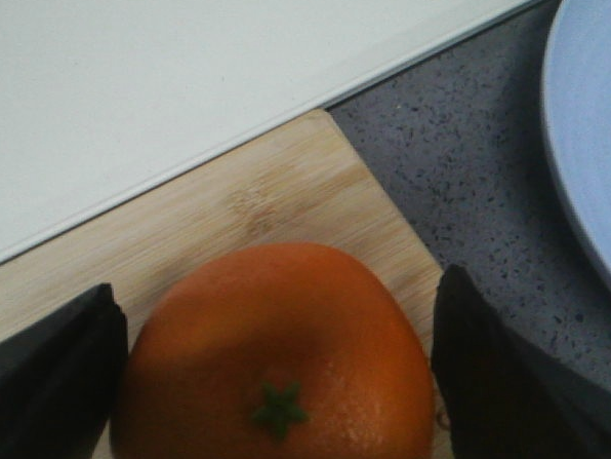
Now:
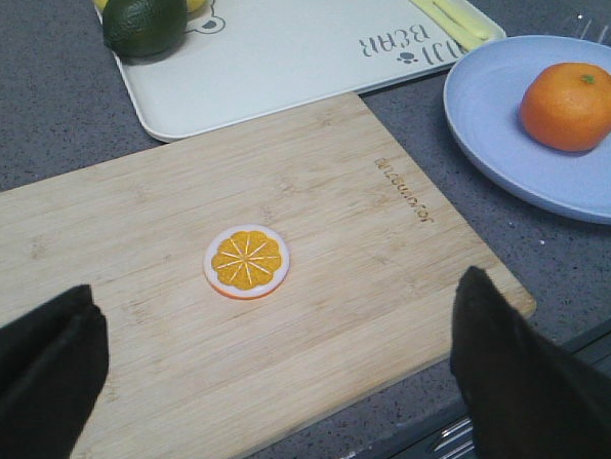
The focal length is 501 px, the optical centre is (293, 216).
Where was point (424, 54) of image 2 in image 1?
out of view
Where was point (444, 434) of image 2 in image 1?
out of view
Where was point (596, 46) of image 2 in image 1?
out of view
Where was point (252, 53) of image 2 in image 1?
out of view
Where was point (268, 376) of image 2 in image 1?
out of view
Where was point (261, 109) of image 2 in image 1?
[108, 164]
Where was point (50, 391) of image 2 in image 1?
on the gripper
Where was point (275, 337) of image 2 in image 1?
out of view
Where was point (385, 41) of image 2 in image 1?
out of view
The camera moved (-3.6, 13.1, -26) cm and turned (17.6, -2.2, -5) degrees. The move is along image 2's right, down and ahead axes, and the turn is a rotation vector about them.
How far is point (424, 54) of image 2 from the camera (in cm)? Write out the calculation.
Match in image 1: out of view, so can't triangulate
Depth by eye ≈ 50.9 cm
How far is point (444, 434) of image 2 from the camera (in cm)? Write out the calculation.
Match in image 1: out of view, so can't triangulate
Depth by eye ≈ 31.6 cm
